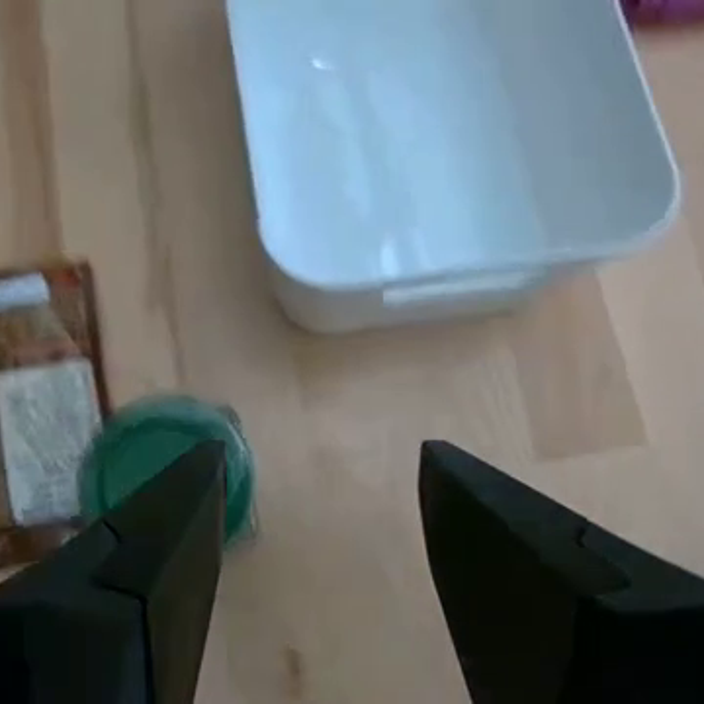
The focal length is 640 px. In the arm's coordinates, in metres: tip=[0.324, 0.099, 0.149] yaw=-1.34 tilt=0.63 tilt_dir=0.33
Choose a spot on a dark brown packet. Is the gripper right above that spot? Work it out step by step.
Dark brown packet: pixel (30, 335)
Going straight down, the gripper lands at: (314, 503)
Gap right in the image ≈ -0.118 m
Gap up in the image ≈ 0.068 m
Image right, in the arm's axes = (cos(yaw), sin(yaw)) = (cos(-1.34), sin(-1.34)) = (0.229, -0.973)
Image up, in the arm's axes = (-sin(yaw), cos(yaw)) = (0.973, 0.229)
Move = gap right * image right + gap up * image up = -0.118 * (0.229, -0.973) + 0.068 * (0.973, 0.229) = (0.039, 0.130) m
New position = tip + move = (0.324, 0.099) + (0.039, 0.130) = (0.363, 0.229) m
Length of the move = sqrt(0.039^2 + 0.130^2) = 0.136 m
Lined up (within 0.02 m)? 0.136 >= 0.02, so no
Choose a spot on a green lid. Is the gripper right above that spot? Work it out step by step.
Green lid: pixel (161, 427)
Going straight down, the gripper lands at: (314, 503)
Gap right in the image ≈ -0.040 m
Gap up in the image ≈ 0.014 m
Image right, in the arm's axes = (cos(yaw), sin(yaw)) = (cos(-1.34), sin(-1.34)) = (0.229, -0.973)
Image up, in the arm's axes = (-sin(yaw), cos(yaw)) = (0.973, 0.229)
Move = gap right * image right + gap up * image up = -0.040 * (0.229, -0.973) + 0.014 * (0.973, 0.229) = (0.004, 0.042) m
New position = tip + move = (0.324, 0.099) + (0.004, 0.042) = (0.328, 0.141) m
Length of the move = sqrt(0.004^2 + 0.042^2) = 0.042 m
Lined up (within 0.02 m)? 0.042 >= 0.02, so no
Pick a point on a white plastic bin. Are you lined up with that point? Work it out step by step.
White plastic bin: pixel (464, 165)
Going straight down, the gripper lands at: (314, 503)
Gap right in the image ≈ 0.073 m
Gap up in the image ≈ 0.153 m
Image right, in the arm's axes = (cos(yaw), sin(yaw)) = (cos(-1.34), sin(-1.34)) = (0.229, -0.973)
Image up, in the arm's axes = (-sin(yaw), cos(yaw)) = (0.973, 0.229)
Move = gap right * image right + gap up * image up = 0.073 * (0.229, -0.973) + 0.153 * (0.973, 0.229) = (0.166, -0.036) m
New position = tip + move = (0.324, 0.099) + (0.166, -0.036) = (0.490, 0.063) m
Length of the move = sqrt(0.166^2 + (-0.036)^2) = 0.170 m
Lined up (within 0.02 m)? 0.170 >= 0.02, so no
